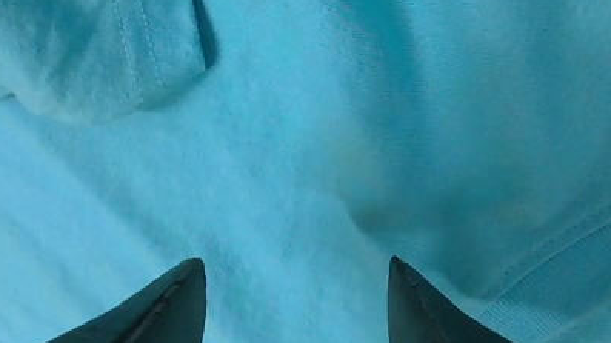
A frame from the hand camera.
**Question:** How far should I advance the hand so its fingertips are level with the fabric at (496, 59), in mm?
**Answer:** Roughly 32 mm.

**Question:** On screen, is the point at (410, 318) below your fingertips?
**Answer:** Yes.

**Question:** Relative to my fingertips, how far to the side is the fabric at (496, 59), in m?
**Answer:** Approximately 0.047 m right.

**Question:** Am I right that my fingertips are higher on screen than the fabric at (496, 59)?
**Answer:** No.

